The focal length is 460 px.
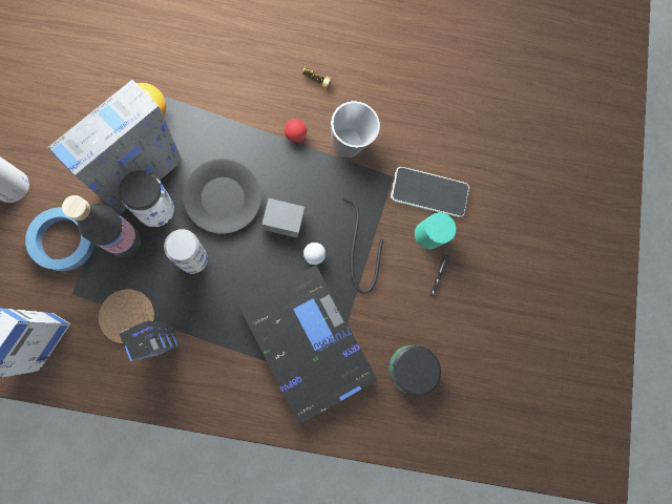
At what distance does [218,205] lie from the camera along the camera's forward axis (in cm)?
83.8

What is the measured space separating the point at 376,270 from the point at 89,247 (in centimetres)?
51.4

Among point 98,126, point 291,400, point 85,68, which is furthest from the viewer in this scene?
point 85,68

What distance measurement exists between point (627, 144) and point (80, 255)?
1089mm

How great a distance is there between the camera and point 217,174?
0.844 meters

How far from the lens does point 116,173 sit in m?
0.685

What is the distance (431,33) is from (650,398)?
139.3 cm

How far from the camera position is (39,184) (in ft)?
2.605

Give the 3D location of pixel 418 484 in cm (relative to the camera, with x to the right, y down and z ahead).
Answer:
(24.8, 70.8, 143.3)

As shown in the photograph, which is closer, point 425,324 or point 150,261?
point 150,261

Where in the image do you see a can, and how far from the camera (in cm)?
[186, 251], 68.6 cm

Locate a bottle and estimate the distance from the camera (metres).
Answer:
(103, 226), 0.643 metres

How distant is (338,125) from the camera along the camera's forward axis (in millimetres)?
882

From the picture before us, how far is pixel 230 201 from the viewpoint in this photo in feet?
2.764

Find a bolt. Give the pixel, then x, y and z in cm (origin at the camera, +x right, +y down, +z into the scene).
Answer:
(317, 78), at (-3.6, -33.9, 90.1)

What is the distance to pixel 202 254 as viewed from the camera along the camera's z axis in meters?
0.739

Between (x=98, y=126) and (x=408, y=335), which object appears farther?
(x=408, y=335)

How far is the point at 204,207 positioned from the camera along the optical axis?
2.731 feet

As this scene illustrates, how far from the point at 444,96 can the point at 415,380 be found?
56.3 cm

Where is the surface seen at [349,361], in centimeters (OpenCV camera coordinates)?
(2.2, 19.1, 80.7)
